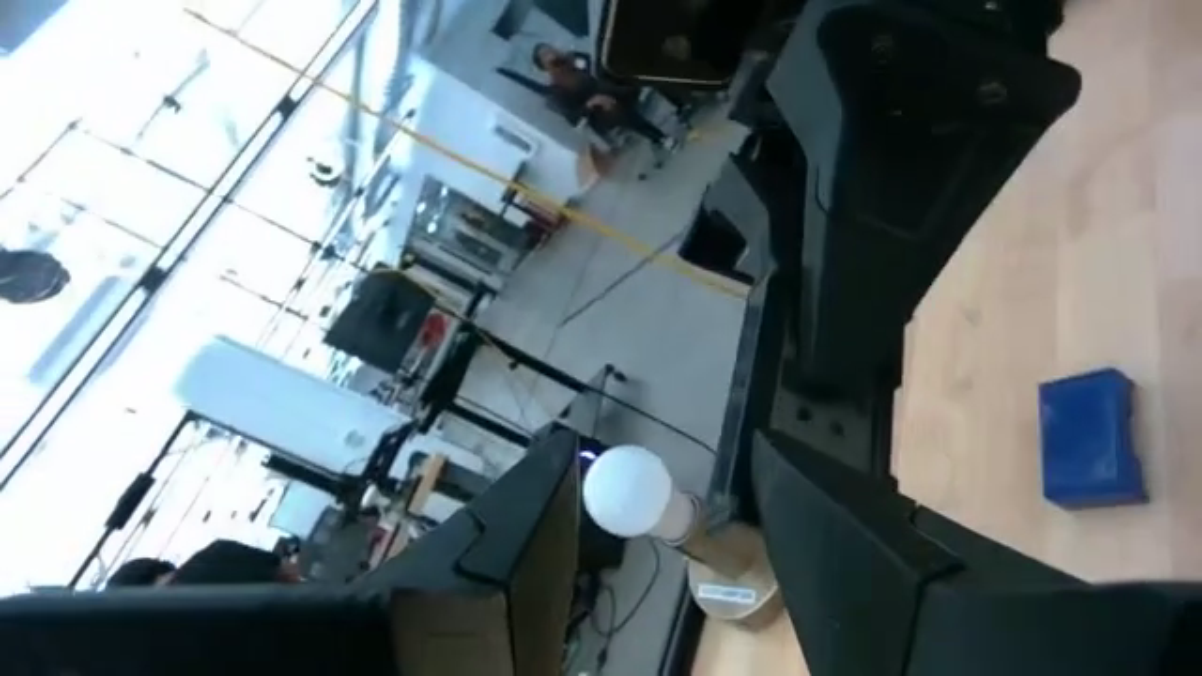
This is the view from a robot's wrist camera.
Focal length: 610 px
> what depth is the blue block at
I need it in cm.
That's 27.3 centimetres.
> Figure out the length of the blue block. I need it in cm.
It measures roughly 6.2 centimetres.
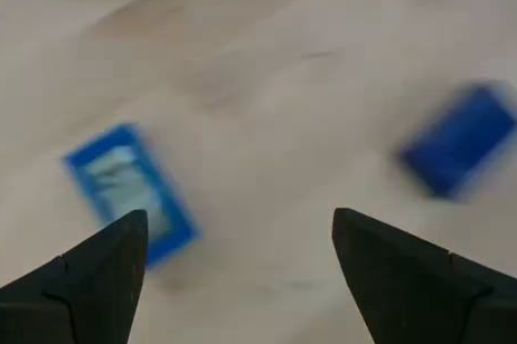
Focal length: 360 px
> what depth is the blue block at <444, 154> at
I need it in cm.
That's 17.8 centimetres.
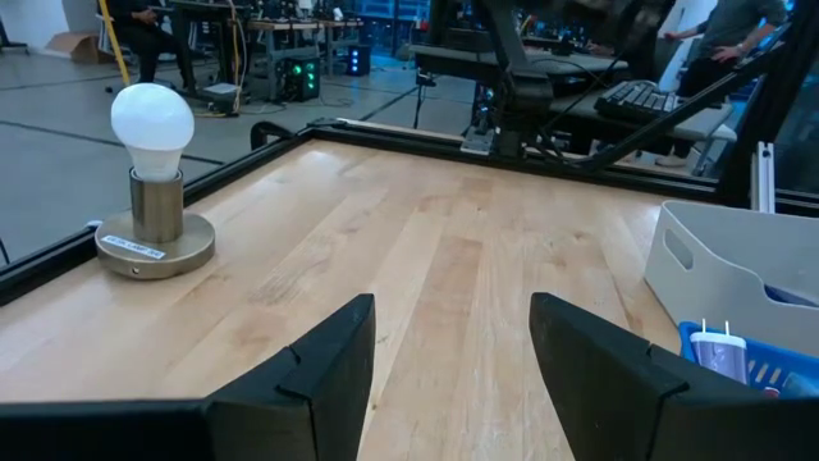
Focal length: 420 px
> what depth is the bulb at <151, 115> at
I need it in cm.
That's 32.1 centimetres.
